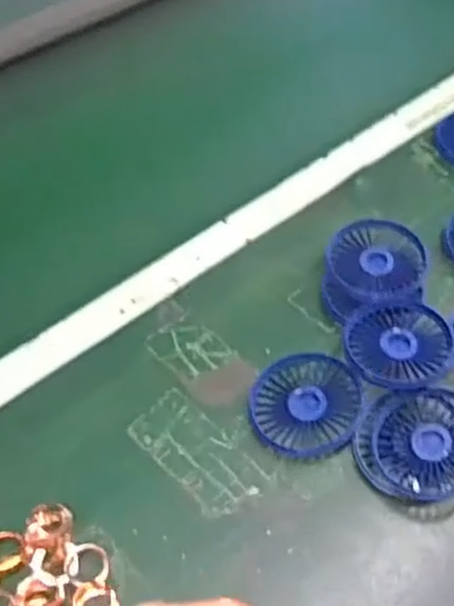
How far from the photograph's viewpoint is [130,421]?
1.777 ft

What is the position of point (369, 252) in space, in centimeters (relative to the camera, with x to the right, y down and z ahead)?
(12.5, -4.3, 60.1)

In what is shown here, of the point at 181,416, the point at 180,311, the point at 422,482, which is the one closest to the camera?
the point at 422,482

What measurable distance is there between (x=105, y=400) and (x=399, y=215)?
1.049 ft

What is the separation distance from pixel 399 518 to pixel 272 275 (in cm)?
23.6

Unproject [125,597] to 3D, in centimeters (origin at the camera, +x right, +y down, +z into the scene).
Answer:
(-6.6, 19.6, 46.4)

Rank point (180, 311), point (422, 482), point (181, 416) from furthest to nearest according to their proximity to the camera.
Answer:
point (180, 311) → point (181, 416) → point (422, 482)

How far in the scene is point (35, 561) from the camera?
18.70 inches

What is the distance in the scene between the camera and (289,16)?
3.112ft

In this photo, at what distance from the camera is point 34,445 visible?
1.752 feet

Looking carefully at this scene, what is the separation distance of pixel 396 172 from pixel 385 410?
0.890 ft

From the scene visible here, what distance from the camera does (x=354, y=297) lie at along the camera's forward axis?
1.887 ft

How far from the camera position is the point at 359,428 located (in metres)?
0.517

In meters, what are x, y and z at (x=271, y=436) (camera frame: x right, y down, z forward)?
(0.035, 0.102, 0.521)

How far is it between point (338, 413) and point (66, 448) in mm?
203

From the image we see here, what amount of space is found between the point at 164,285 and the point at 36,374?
0.128 metres

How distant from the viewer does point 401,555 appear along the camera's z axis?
0.470 meters

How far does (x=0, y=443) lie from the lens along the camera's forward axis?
21.08 inches

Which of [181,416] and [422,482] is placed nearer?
[422,482]

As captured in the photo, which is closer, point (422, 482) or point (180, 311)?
point (422, 482)

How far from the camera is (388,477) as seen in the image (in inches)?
19.43

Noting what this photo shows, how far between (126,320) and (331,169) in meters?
0.253
